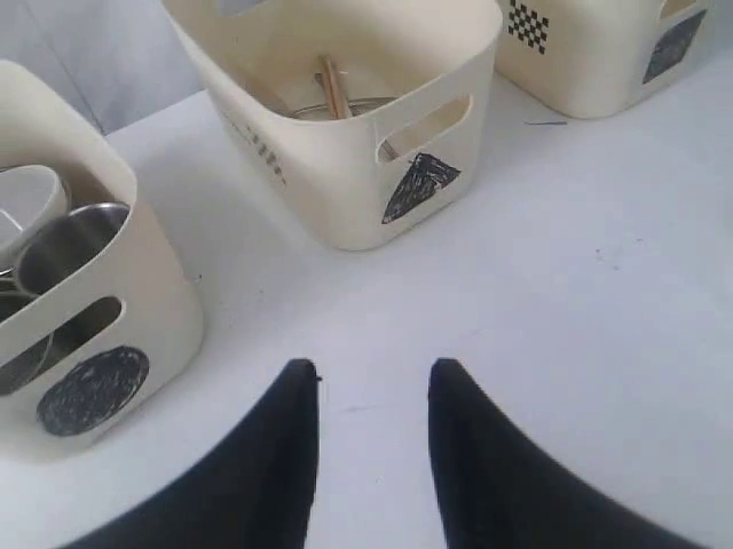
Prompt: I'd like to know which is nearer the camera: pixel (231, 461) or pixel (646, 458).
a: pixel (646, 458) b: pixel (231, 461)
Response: b

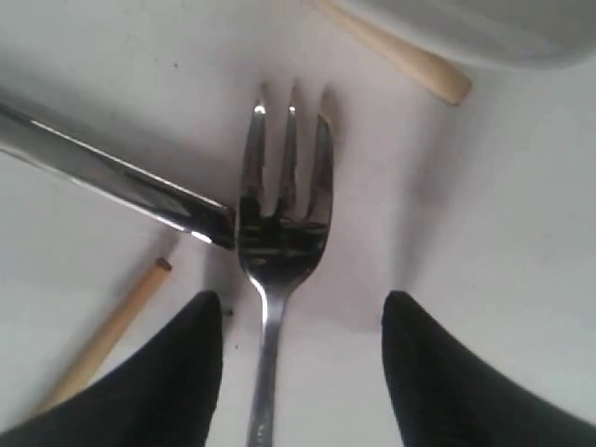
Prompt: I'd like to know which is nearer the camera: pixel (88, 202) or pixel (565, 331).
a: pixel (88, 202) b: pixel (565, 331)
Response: a

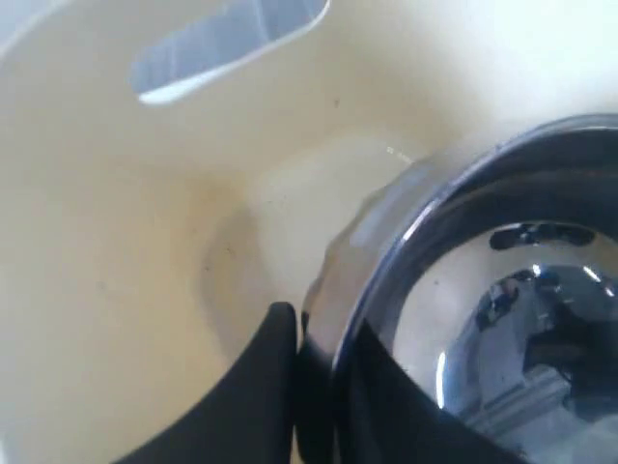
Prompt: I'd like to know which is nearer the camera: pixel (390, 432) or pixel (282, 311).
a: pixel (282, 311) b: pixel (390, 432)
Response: b

